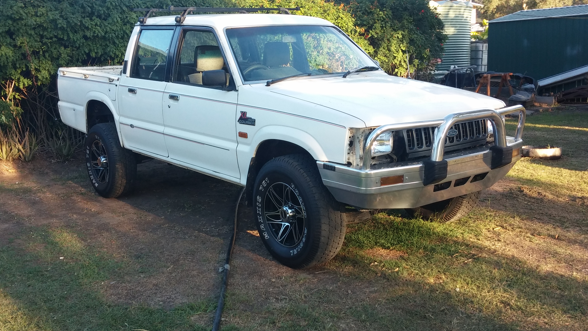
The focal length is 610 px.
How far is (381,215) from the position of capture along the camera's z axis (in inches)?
247

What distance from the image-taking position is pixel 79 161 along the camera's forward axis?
960 centimetres

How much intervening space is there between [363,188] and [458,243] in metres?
1.65

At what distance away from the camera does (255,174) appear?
5.23 metres

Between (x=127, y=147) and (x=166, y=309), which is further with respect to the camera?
(x=127, y=147)

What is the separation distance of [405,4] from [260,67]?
7.85m

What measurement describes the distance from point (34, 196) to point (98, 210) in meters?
1.24

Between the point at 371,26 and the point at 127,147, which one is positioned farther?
the point at 371,26

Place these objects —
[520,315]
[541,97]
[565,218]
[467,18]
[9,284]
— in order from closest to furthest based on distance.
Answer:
[520,315] < [9,284] < [565,218] < [541,97] < [467,18]

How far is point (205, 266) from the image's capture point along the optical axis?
16.6 feet

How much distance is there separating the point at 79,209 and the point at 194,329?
3575 millimetres

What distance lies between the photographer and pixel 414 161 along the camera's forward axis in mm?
4414

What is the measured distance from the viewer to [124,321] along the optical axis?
4.03 meters

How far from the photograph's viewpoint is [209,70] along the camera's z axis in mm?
5243

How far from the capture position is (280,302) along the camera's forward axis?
4302mm

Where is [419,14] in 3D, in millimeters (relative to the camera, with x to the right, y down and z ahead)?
(2560, -3090, 12658)

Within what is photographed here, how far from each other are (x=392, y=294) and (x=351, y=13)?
850cm

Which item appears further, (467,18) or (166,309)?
(467,18)

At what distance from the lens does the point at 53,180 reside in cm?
848

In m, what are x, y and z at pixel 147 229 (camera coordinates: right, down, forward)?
(-1.47, 0.64, 6.11)

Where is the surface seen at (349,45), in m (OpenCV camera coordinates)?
(0.56, -1.21, 6.21)

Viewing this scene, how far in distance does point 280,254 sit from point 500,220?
240 centimetres

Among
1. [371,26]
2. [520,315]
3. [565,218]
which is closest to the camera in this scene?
[520,315]
